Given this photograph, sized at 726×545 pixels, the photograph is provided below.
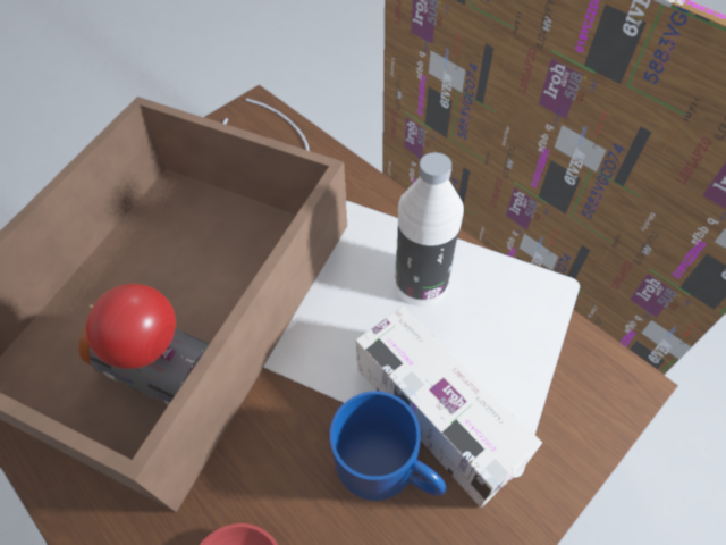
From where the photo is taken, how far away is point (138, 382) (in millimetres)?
593

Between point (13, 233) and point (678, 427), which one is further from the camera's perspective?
point (678, 427)

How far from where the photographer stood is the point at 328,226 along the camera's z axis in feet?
2.32

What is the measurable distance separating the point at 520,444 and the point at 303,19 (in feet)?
7.64

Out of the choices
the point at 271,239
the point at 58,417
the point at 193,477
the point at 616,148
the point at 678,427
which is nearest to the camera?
the point at 193,477

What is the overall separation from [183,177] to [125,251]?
0.14m

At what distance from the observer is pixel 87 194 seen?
0.71 metres

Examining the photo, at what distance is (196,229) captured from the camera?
2.543 feet

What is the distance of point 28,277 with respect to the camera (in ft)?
2.21

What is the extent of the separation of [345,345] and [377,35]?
6.634 feet

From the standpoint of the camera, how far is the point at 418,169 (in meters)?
1.32

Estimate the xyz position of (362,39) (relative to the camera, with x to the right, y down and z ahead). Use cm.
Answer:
(-0.2, -96.4, 238.0)

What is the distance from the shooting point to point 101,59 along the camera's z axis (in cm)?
233.3

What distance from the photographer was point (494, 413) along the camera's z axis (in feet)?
1.81

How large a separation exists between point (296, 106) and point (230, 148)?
4.907ft

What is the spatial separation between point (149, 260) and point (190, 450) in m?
0.29

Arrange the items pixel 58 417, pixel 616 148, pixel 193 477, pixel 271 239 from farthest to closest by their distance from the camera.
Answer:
pixel 616 148 > pixel 271 239 > pixel 58 417 > pixel 193 477

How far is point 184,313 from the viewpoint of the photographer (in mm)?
702

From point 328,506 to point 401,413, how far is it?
0.389 feet

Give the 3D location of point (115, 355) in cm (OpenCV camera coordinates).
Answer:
(-22.7, 7.6, 52.6)

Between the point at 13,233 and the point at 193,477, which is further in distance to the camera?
the point at 13,233

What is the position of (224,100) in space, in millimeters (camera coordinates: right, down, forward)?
(-526, -650, 2177)
